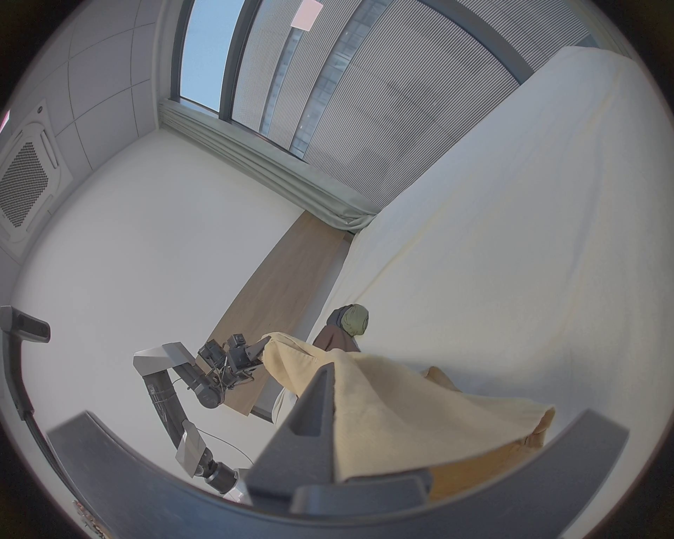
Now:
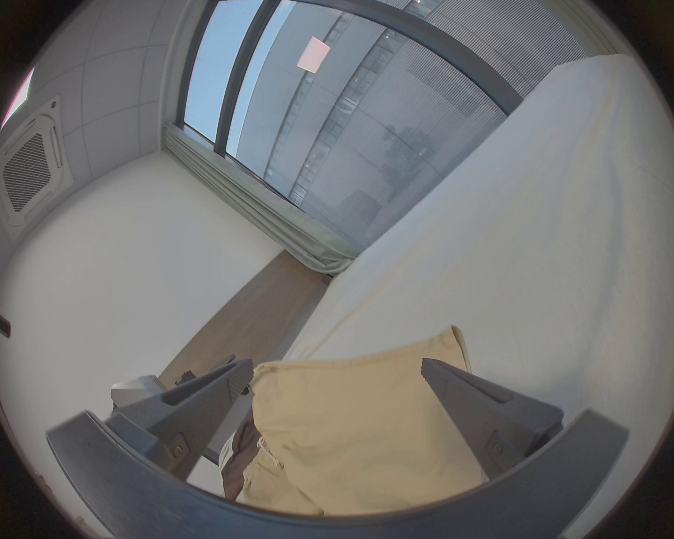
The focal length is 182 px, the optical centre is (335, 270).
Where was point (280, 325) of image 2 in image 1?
[313, 281]
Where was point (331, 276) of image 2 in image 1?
[353, 233]
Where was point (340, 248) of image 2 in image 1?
[361, 205]
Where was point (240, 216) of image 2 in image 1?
[256, 182]
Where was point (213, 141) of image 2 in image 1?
[216, 110]
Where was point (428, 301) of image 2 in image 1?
[473, 234]
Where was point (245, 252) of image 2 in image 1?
[268, 216]
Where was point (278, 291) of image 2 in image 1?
[306, 250]
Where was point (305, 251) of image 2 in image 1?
[328, 209]
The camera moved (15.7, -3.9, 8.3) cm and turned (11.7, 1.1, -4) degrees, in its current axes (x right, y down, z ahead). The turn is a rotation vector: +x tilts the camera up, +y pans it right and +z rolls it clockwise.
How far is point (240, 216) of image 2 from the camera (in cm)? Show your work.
Same point in image 1: (256, 182)
Lens distortion: too large to triangulate
Estimated depth ≈ 143.2 cm
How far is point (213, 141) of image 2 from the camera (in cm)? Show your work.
Same point in image 1: (216, 110)
Lens distortion: too large to triangulate
Estimated depth ≈ 129.8 cm
